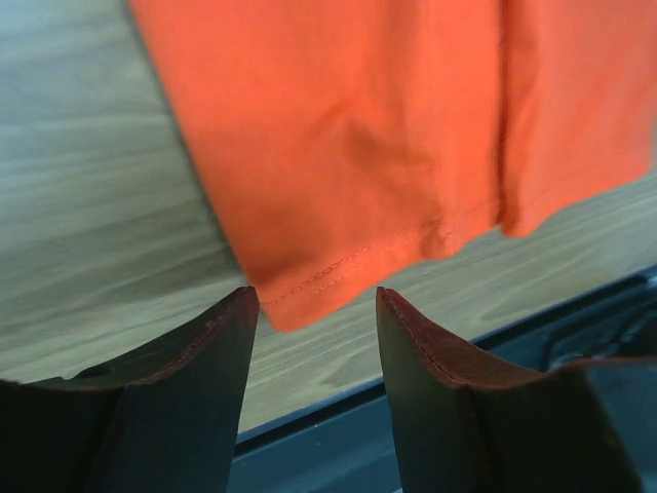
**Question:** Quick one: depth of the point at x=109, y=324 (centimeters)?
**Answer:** ~15.5 centimeters

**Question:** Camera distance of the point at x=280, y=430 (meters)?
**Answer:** ~0.232 meters

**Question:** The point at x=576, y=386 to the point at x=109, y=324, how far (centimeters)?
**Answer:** ~16.2 centimeters

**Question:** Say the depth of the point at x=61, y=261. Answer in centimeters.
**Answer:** ~13.6 centimeters

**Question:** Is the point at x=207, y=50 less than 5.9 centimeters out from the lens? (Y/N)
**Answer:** N

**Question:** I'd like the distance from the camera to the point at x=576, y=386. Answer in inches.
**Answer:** ~1.4 inches

